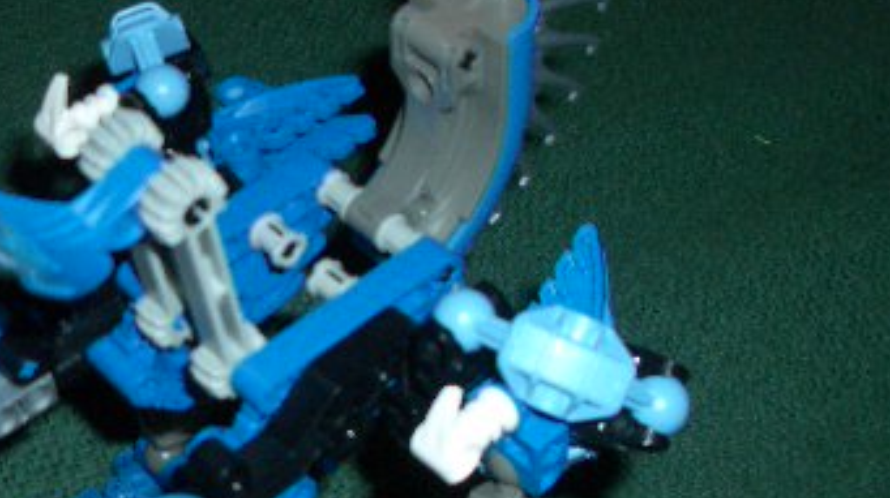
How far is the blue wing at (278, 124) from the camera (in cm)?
31.8
